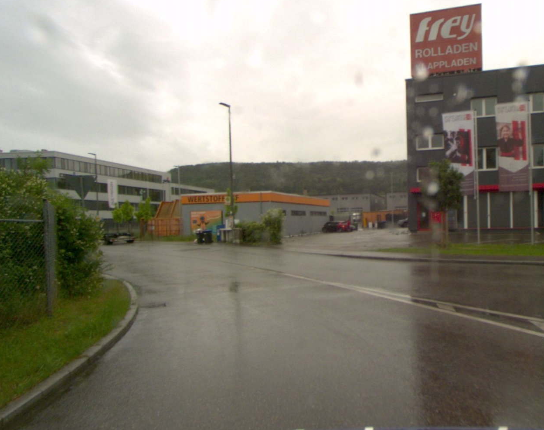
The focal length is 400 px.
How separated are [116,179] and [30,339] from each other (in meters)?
76.5

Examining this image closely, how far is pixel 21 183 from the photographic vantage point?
371 inches

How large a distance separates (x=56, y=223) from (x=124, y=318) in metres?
2.74

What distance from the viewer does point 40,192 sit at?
38.0 ft

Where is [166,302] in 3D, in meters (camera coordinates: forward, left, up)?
(10.34, 2.32, -2.09)

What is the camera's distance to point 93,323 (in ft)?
25.7

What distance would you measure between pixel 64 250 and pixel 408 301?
7587mm

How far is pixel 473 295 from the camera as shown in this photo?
7.72 m

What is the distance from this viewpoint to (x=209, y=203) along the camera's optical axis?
44536mm

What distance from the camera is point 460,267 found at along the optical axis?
1175cm

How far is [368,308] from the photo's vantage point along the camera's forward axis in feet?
24.6

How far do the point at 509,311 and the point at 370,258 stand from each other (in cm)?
909

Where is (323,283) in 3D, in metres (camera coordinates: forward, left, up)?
(10.92, -1.52, -1.90)

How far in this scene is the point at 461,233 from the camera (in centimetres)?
2694

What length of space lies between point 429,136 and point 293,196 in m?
19.7

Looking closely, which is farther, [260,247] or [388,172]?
[388,172]

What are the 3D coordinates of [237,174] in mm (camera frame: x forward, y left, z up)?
(31477, 2083, 2964)

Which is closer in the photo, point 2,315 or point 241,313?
point 2,315

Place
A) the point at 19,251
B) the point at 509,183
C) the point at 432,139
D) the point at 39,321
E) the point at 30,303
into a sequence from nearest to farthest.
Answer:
the point at 39,321, the point at 30,303, the point at 19,251, the point at 509,183, the point at 432,139

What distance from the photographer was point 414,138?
29713 millimetres

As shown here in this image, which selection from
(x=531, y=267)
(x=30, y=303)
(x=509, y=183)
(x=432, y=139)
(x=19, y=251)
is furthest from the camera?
(x=432, y=139)

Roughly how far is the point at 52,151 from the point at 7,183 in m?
76.5

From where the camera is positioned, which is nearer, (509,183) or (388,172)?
(509,183)
